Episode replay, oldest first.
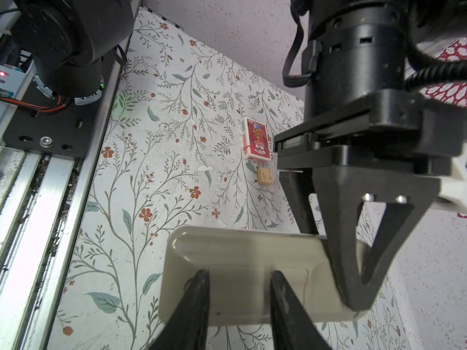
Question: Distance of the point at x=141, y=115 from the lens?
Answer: 12.2 inches.

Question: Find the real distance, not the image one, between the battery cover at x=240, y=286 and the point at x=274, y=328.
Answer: 0.8 inches.

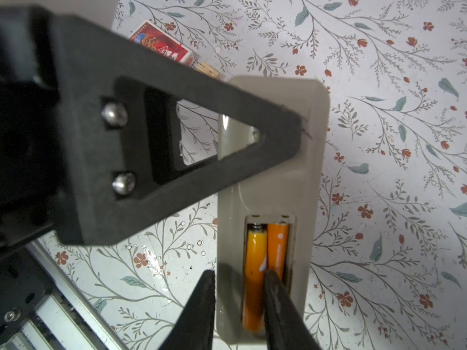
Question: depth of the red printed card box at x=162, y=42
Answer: 10.7 inches.

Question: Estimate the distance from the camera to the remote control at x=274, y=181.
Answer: 3.3 inches.

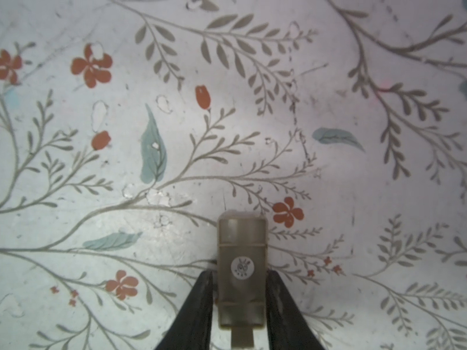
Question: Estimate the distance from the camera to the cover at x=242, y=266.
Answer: 3.5 inches.

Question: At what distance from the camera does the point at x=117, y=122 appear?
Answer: 3.5 inches.

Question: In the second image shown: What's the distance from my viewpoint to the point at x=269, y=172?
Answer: 3.3 inches.

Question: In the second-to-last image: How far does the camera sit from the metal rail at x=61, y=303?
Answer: 9.0 inches.

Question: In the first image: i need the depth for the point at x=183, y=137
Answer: 13.3 inches.

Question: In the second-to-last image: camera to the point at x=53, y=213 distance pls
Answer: 2.6 inches.

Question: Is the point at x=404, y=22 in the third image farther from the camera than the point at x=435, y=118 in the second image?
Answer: No.

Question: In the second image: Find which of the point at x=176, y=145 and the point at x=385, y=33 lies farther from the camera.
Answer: The point at x=385, y=33.

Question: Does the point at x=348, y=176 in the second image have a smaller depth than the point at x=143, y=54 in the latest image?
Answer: No.

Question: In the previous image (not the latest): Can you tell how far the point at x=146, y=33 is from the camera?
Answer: 10.8 inches.

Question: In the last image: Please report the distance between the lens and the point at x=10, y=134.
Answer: 3.5 inches.

